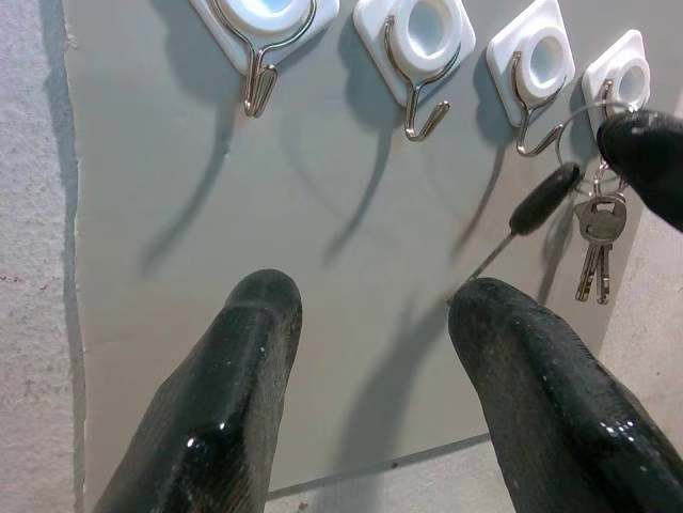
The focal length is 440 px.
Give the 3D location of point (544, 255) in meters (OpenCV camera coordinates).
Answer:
(0.102, 0.000, 0.226)

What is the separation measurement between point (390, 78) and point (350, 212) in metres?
0.05

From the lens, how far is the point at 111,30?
0.393 feet

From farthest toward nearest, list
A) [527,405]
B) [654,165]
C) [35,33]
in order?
[654,165], [35,33], [527,405]

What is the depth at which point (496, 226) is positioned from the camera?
20.6 cm

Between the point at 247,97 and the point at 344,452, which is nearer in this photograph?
the point at 247,97

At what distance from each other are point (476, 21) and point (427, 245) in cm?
9.1

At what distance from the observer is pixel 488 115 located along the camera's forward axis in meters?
0.19

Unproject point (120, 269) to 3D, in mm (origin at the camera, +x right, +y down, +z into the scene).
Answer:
(-73, 4, 139)

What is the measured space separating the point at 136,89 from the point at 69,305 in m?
0.07

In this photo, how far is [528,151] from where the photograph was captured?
0.20 metres

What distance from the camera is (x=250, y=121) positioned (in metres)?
0.14

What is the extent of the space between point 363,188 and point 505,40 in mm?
84

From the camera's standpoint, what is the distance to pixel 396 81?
0.16 m

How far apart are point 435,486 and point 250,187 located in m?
0.21

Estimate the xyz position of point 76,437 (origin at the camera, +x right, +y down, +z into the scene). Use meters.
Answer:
(-0.095, 0.063, 0.151)

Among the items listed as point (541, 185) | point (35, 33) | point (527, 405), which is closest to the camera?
point (527, 405)

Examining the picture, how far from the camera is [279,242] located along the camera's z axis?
160 millimetres

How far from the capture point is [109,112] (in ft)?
0.41

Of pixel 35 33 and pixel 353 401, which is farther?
pixel 353 401

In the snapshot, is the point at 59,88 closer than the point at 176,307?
Yes

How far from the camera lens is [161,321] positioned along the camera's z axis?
0.15m

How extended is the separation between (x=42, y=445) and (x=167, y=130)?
0.11 metres
